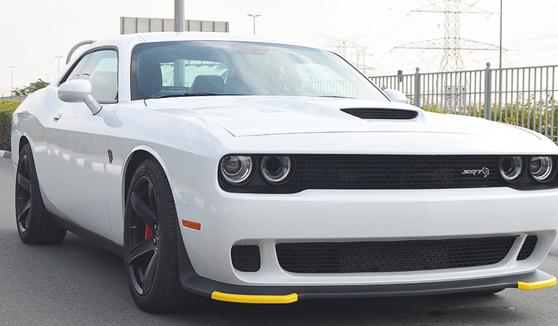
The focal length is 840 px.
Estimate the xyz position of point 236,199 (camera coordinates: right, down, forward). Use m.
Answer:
(-0.17, 0.15, 3.42)

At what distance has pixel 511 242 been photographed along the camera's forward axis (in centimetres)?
394

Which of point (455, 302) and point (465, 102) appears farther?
point (465, 102)

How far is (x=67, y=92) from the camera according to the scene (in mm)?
4730

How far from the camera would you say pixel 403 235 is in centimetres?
354

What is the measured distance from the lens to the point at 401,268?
146 inches

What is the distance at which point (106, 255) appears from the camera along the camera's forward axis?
5806mm

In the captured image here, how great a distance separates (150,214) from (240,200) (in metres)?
0.74

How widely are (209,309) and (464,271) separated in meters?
1.24

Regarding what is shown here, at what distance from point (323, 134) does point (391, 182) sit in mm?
361

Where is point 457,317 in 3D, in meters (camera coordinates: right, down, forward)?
(0.86, 0.75, 4.08)

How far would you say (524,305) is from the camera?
14.4ft

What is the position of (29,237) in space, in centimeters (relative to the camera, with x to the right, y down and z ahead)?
(-182, 54, 615)

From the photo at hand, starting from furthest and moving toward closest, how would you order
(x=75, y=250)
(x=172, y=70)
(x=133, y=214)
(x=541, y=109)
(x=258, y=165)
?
(x=541, y=109)
(x=75, y=250)
(x=172, y=70)
(x=133, y=214)
(x=258, y=165)

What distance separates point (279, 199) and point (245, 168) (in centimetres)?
20

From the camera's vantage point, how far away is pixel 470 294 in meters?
4.52

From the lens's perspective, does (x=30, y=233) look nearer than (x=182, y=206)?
No

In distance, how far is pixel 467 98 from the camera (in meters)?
15.8

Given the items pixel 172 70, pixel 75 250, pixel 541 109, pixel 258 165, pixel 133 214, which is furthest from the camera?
pixel 541 109

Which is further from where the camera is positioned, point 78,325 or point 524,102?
point 524,102

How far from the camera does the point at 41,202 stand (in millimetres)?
5938

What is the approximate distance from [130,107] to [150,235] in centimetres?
77

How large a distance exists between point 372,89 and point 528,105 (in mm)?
9948
